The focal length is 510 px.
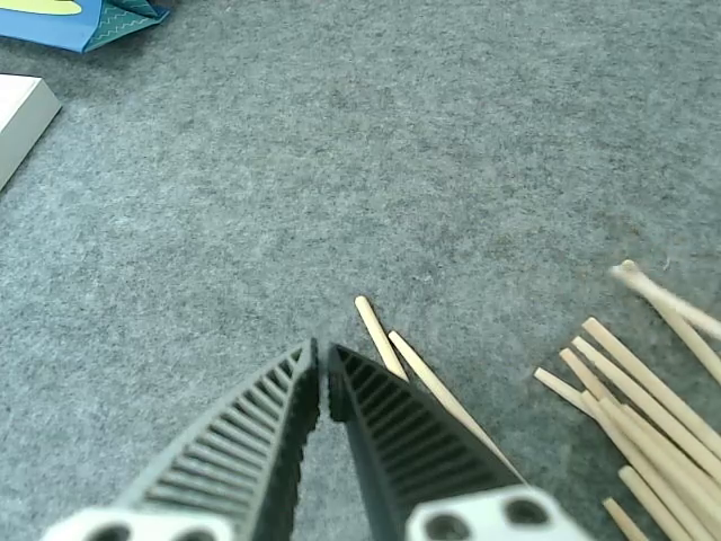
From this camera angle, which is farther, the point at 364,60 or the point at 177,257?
the point at 364,60

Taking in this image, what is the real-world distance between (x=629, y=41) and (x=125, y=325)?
31.3cm

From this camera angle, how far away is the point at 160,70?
1.099 ft

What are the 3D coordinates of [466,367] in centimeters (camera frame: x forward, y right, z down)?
(20.9, 4.5, 4.0)

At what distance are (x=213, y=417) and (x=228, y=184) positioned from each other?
0.645 ft

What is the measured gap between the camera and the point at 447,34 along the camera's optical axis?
0.317 m

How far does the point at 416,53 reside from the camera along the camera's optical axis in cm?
31.1

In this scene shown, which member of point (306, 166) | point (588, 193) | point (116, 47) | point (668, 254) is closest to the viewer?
point (668, 254)

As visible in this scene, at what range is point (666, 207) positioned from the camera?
0.235m

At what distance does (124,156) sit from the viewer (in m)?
0.298

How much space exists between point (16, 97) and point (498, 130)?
0.281 meters

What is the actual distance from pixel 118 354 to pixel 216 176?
0.350ft

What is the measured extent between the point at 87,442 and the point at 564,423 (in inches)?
7.63

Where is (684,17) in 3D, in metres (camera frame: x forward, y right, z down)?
(0.298, 0.192, -0.150)

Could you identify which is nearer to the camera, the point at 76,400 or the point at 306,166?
the point at 76,400

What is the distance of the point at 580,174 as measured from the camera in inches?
9.89

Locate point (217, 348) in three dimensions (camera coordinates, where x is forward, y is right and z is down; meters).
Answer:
(0.228, -0.063, 0.035)

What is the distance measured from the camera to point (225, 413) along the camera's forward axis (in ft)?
0.335

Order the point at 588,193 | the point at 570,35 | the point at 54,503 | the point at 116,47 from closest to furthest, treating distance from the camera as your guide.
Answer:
the point at 54,503 < the point at 588,193 < the point at 570,35 < the point at 116,47

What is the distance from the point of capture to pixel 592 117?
26.8 cm

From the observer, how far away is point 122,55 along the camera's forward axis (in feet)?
1.143

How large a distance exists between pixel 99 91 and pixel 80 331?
17.4 centimetres

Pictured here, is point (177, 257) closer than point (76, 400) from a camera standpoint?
No
